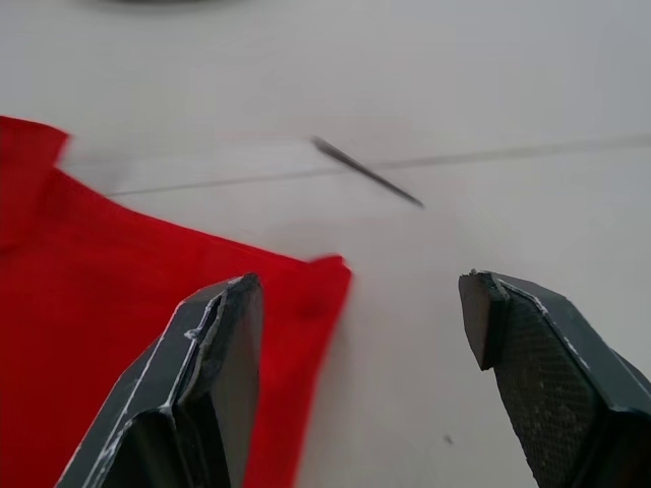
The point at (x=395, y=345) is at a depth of 5.1 inches.
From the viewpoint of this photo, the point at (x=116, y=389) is 2.3 inches away.
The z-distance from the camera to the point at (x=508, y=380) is 3.2 inches.
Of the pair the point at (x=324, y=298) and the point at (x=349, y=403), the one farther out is the point at (x=324, y=298).
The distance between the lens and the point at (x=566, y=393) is 2.4 inches.
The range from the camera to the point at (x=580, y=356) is 2.4 inches.
